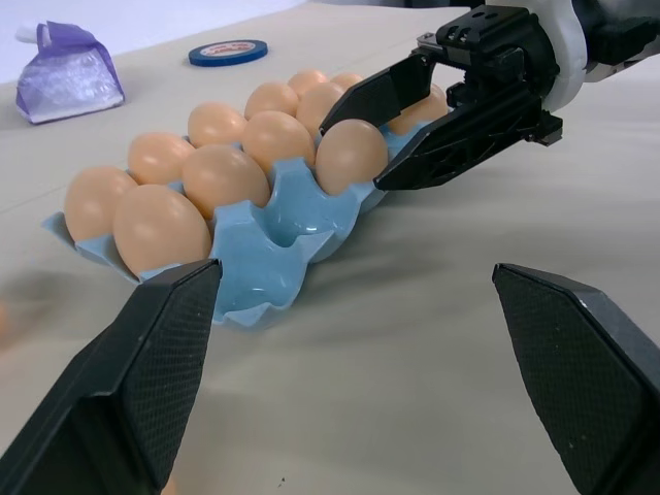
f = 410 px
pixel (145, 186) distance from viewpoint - 19.1 cm
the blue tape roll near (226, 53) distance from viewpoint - 61.0 cm
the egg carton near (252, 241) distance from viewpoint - 18.4 cm
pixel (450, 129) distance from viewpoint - 17.1 cm
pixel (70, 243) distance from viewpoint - 21.9 cm
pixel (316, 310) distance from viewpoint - 18.8 cm
